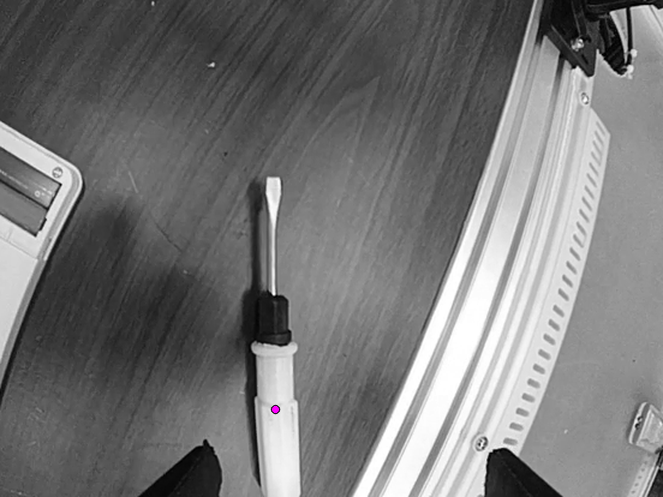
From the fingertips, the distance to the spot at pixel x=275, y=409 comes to 7.1 cm.
